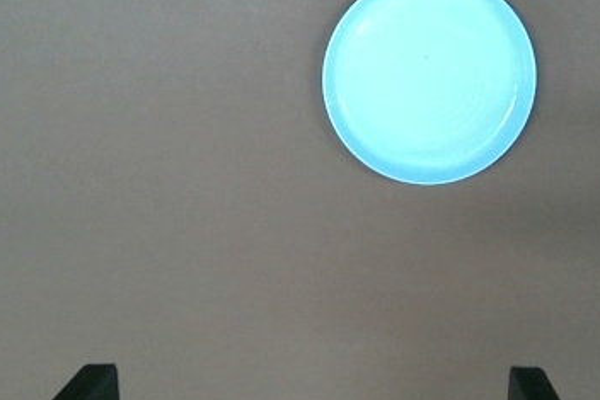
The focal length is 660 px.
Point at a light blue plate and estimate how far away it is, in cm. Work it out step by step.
Pixel: (430, 79)
Edges: (335, 125), (525, 30)
Span in pixels = sqrt((525 - 335)^2 + (125 - 30)^2) = 212 px
Physical span ≈ 18.5 cm
Depth = focal length * physical span / span in pixels = 660 * 18.5 / 212 = 57.6 cm
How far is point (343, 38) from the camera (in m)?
0.584
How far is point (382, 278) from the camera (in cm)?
63.1
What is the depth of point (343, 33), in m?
0.582
